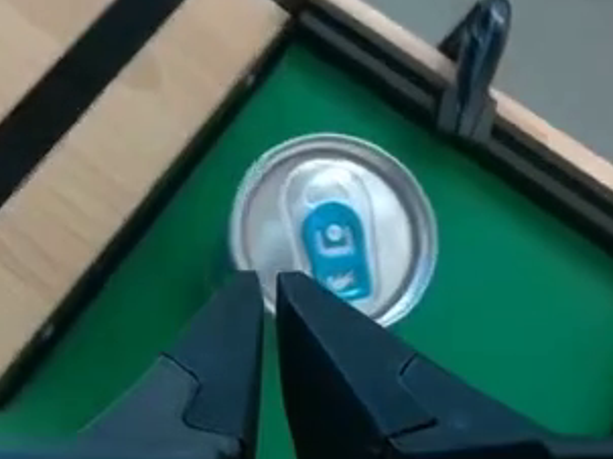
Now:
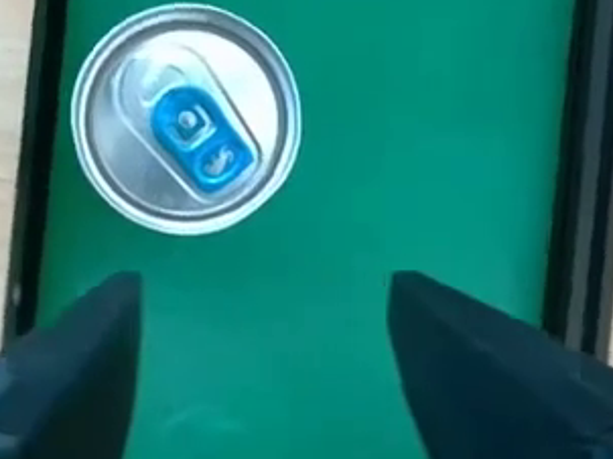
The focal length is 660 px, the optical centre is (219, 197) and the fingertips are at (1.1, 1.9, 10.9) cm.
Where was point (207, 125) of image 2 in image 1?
[348, 245]
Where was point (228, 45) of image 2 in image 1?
[391, 196]
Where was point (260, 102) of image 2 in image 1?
[397, 253]
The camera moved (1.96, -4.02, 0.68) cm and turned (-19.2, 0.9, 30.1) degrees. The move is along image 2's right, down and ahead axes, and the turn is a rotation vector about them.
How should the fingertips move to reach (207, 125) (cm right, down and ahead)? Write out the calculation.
Same point in image 1: (348, 245)
Lens distortion: small
Corrected for the turn = (348, 245) rotated by (19.2, -0.9, -30.1) degrees = (292, -43)
Shift in y = -43 - 125 = -168 px
Pixels from centre = -43 - 197 = -240 px
Depth = (focal length * move down - pixels from centre * move ahead) / shift = (660 * (-4.02) - (-240) * 0.68) / (-168) = (-2653.2 - (-163.2)) / (-168) = -2490 / (-168) = 14.8 cm
Right of the camera = (x - centre x) * depth / focal length = (207 - 219) * 14.8 / 660 = -0.3 cm
Down from the camera = (y - centre y) * depth / focal length = (125 - 197) * 14.8 / 660 = -1.6 cm
Offset = (right, down, depth) - fingertips = (-0.3, -1.6, 14.8) - (1.1, 1.9, 10.9) = (-1.4, -3.5, 3.9) cm
If I closed now, would that point be between the fingertips? no
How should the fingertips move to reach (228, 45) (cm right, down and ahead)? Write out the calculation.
Same point in image 1: (391, 196)
Lens distortion: small
Corrected for the turn = (391, 196) rotated by (19.2, -0.9, -30.1) degrees = (308, -116)
Shift in y = -116 - 45 = -161 px
Pixels from centre = -116 - 197 = -313 px
Depth = (focal length * move down - pixels from centre * move ahead) / shift = (660 * (-4.02) - (-313) * 0.68) / (-161) = (-2653.2 - (-212.84)) / (-161) = -2440.36 / (-161) = 15.2 cm
Right of the camera = (x - centre x) * depth / focal length = (228 - 219) * 15.2 / 660 = 0.2 cm
Down from the camera = (y - centre y) * depth / focal length = (45 - 197) * 15.2 / 660 = -3.5 cm
Offset = (right, down, depth) - fingertips = (0.2, -3.5, 15.2) - (1.1, 1.9, 10.9) = (-0.9, -5.4, 4.3) cm
If I closed now, would that point be between the fingertips? no
